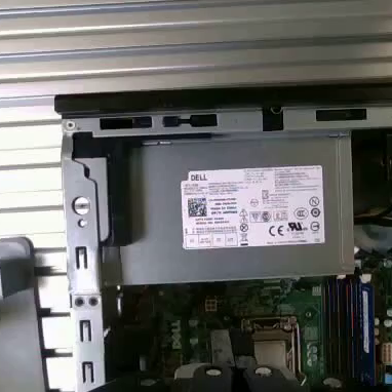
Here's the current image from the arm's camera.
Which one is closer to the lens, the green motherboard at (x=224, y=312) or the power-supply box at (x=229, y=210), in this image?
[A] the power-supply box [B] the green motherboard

[A] the power-supply box

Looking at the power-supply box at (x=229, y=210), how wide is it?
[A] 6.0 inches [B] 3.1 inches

[B] 3.1 inches

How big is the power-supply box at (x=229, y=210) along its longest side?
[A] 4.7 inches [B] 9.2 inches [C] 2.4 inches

[A] 4.7 inches

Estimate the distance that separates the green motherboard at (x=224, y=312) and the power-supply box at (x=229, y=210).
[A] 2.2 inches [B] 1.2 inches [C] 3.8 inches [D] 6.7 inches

[D] 6.7 inches

